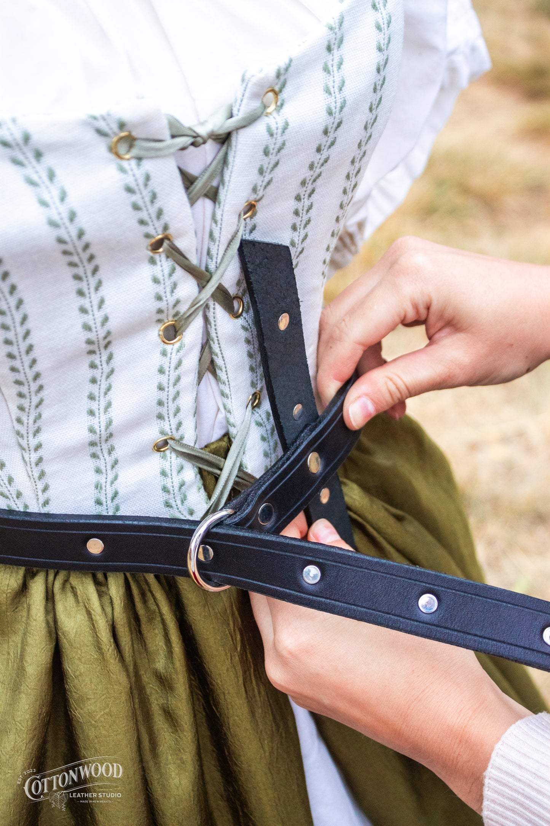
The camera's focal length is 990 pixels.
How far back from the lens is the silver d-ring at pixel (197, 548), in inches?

19.7

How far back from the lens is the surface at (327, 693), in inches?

21.3

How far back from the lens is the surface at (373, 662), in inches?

21.2

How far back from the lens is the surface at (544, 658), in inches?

19.0

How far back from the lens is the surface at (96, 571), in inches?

20.4

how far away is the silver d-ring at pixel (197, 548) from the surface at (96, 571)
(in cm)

6.0

